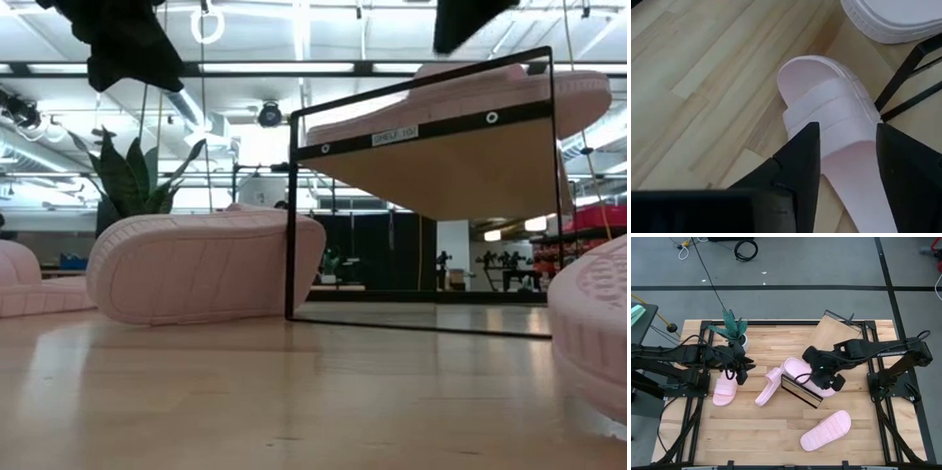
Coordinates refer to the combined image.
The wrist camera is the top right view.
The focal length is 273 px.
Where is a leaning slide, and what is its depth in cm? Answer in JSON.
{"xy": [826, 101], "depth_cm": 27.2}
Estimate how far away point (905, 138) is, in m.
0.09
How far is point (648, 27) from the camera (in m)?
0.39
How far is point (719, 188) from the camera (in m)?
0.30
